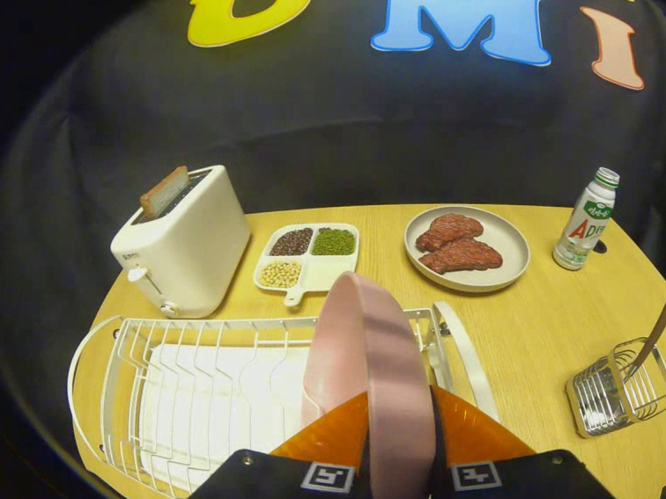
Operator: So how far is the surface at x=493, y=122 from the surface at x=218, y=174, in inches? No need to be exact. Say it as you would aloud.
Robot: twenty-one inches
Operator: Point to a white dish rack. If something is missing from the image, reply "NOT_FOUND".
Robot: x=188, y=389
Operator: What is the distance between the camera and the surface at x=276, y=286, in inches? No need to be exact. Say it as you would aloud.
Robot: sixteen inches
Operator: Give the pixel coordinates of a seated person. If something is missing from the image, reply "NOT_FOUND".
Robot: NOT_FOUND
